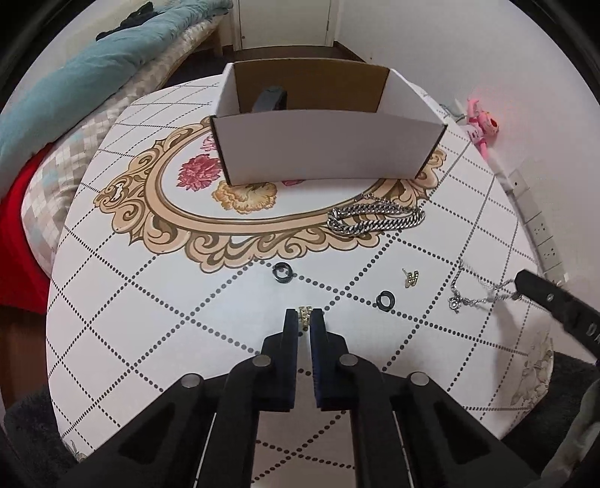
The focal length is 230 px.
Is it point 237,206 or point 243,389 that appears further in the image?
point 237,206

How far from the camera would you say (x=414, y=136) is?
0.483 feet

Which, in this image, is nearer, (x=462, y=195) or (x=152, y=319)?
(x=152, y=319)

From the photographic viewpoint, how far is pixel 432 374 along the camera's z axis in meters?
0.129

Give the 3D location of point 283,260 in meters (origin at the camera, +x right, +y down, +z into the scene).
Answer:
(-0.012, 0.004, 0.158)

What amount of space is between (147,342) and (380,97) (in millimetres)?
335

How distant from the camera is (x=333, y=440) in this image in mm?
111

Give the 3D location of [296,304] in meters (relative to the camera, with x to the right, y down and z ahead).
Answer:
(-0.003, 0.032, 0.147)

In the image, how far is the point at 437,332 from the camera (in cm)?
14.1

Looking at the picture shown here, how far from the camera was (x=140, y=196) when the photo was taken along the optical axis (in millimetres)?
176

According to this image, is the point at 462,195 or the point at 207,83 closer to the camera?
the point at 462,195

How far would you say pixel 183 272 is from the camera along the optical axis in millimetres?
150

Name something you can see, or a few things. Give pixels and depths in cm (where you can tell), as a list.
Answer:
- small gold earring [305, 312]
- heavy chain [375, 220]
- table [150, 319]: 13.4 cm
- thin silver necklace [476, 291]
- open white box [326, 150]: 16.0 cm

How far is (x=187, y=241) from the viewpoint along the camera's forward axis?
0.160 metres

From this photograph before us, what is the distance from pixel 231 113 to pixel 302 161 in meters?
0.081

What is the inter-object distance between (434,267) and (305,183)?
127 millimetres

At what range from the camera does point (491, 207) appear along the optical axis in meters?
0.197

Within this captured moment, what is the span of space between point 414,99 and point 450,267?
15.8cm
